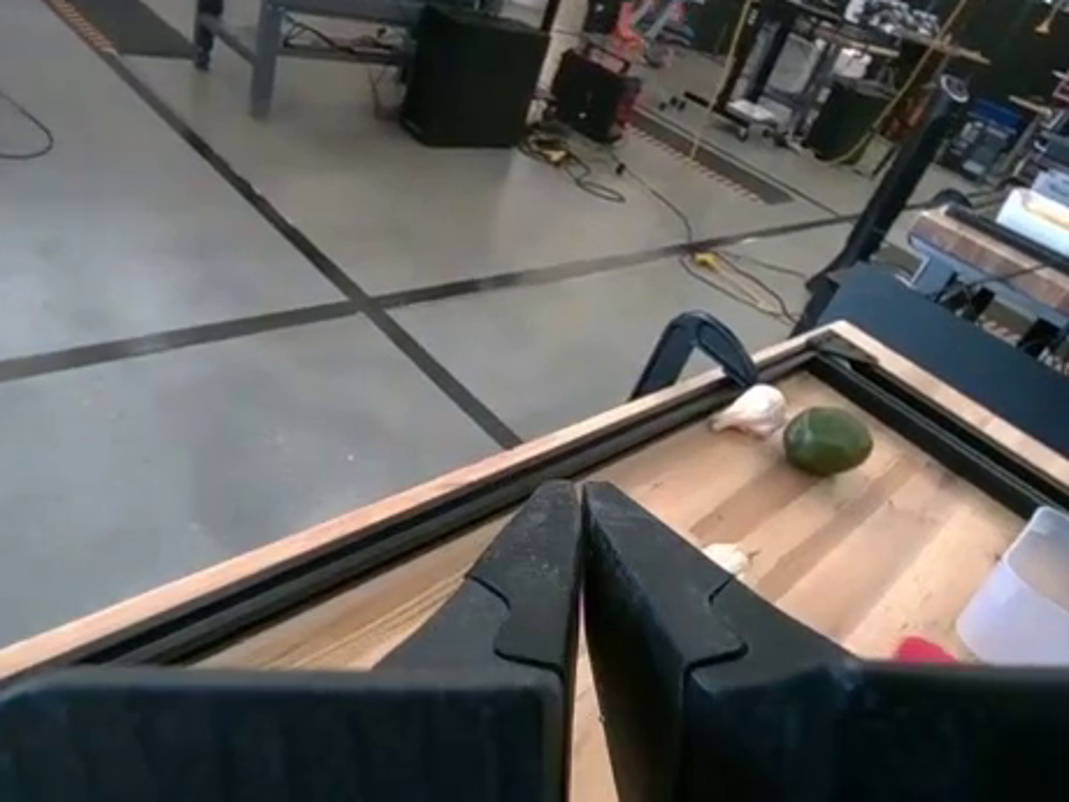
the green fruit aperture needed (inches) = 2.6
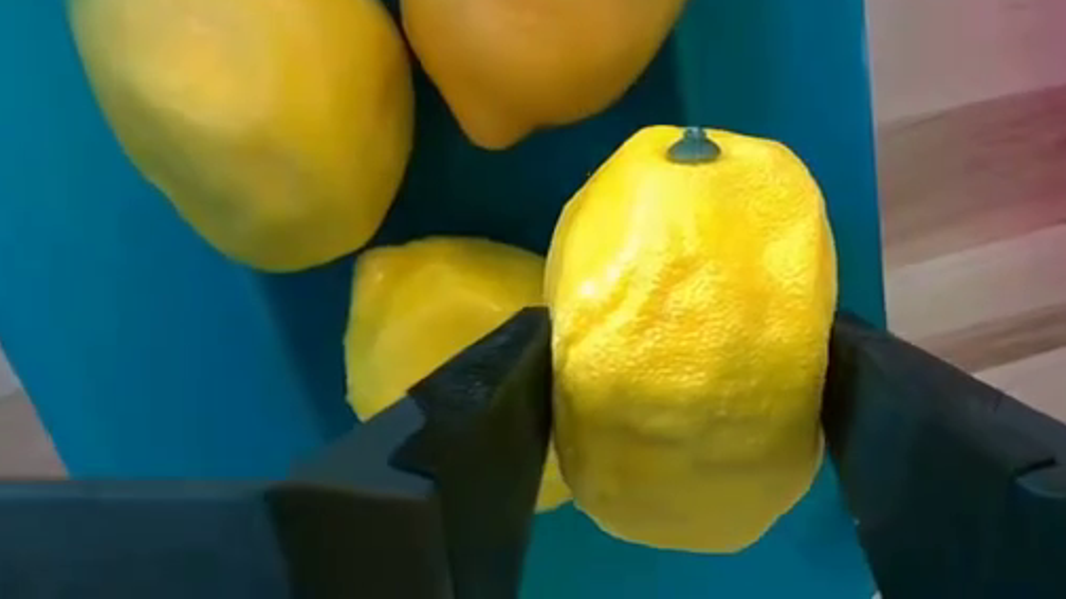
the yellow lemon located at x=692, y=252 aperture needed (inches) = 1.5
